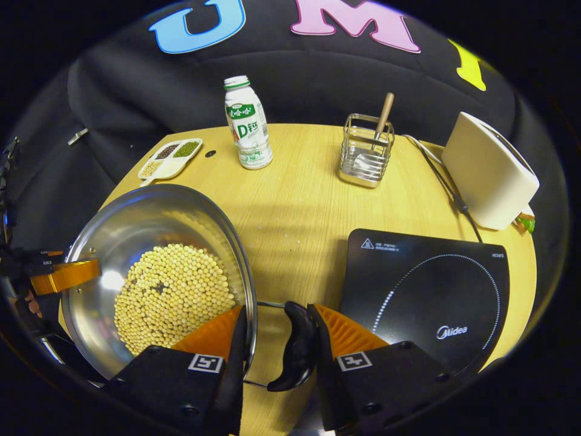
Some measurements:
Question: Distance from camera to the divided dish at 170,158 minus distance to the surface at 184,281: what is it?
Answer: 0.218 meters.

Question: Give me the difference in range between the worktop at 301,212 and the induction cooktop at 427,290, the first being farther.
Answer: 0.140 meters.

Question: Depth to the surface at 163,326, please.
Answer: 0.141 meters.

